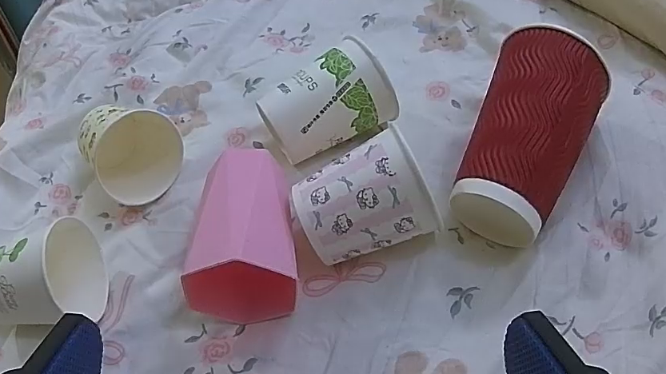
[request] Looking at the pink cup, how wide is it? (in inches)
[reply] 2.2
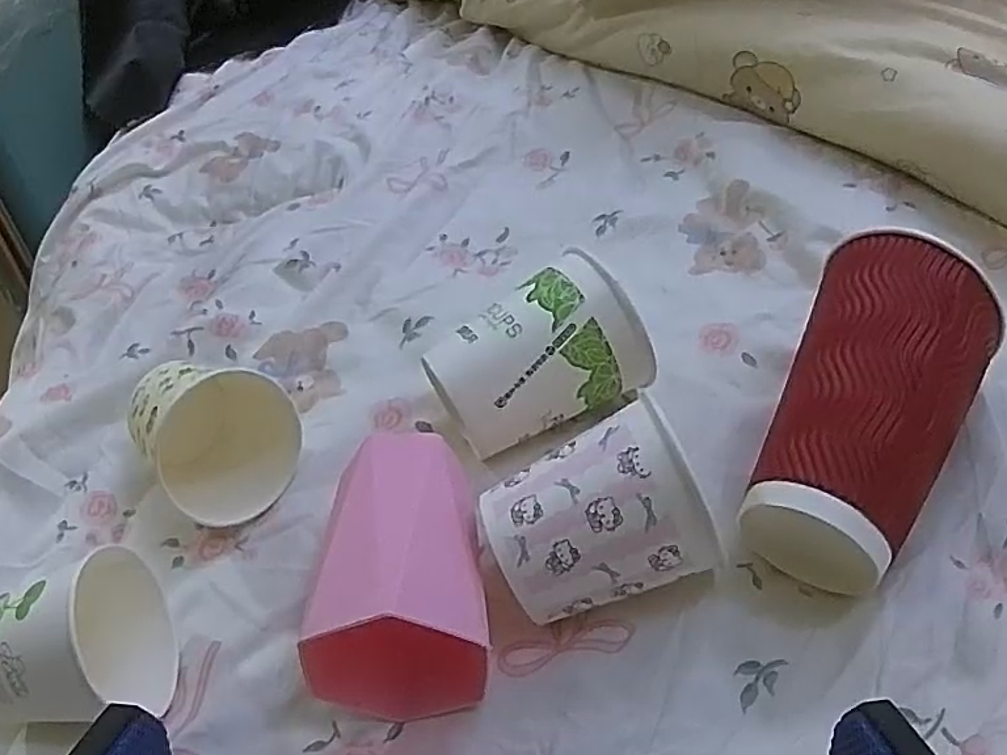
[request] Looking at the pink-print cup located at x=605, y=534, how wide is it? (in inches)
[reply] 2.8
